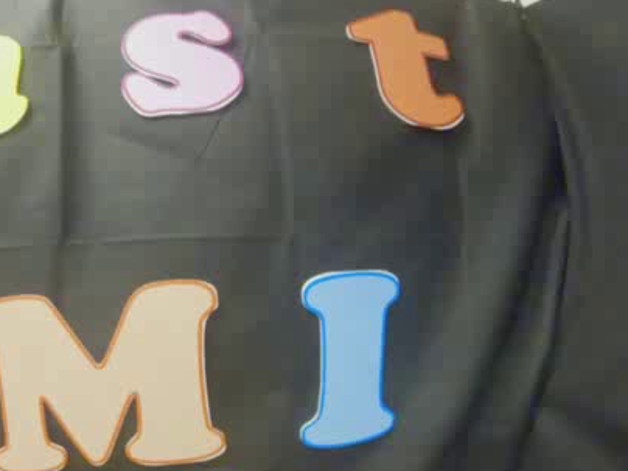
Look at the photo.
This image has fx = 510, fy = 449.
What's the distance to pixel (x=417, y=282) from the camera position?
Answer: 80.4 cm.
Estimate the distance that separates pixel (x=205, y=339) and pixel (x=417, y=282).
Answer: 35.6 cm.
Let me know the depth of pixel (x=205, y=339).
Answer: 70.0 cm.
How far is pixel (x=150, y=468) from pixel (x=400, y=446)?
Answer: 41.7 cm.
